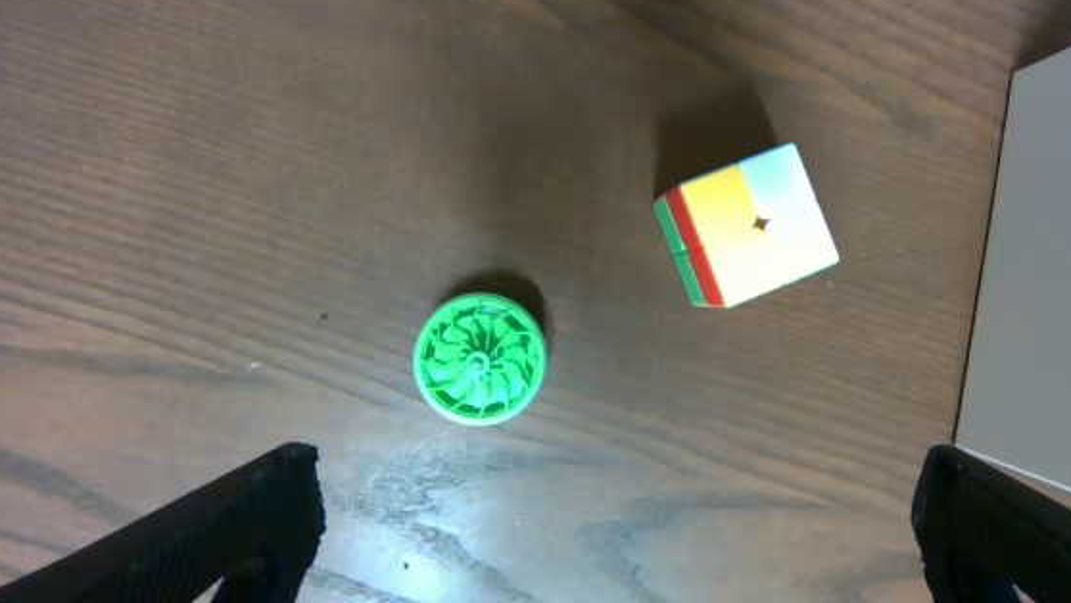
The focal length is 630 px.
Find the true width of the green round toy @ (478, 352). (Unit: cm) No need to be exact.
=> Roughly 5 centimeters.
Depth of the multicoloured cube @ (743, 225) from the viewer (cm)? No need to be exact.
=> Roughly 23 centimeters.
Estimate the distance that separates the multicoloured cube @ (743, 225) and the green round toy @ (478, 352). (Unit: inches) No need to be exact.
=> About 4 inches apart.
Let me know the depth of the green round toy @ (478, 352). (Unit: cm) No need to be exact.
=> About 24 centimeters.
